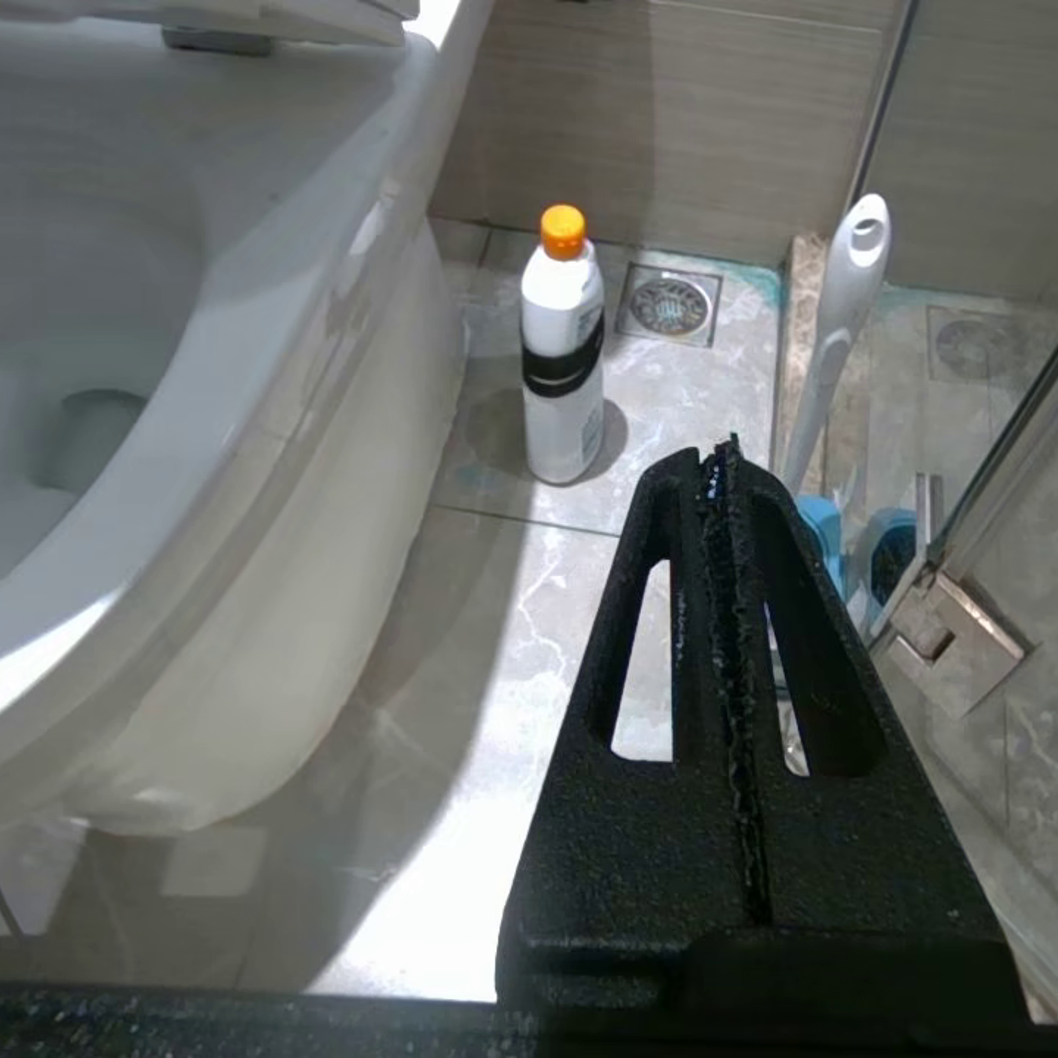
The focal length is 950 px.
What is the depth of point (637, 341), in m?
0.900
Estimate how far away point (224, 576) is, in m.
0.407
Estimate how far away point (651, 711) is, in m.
0.730
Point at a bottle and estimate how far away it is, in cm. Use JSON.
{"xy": [563, 353], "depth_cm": 68.2}
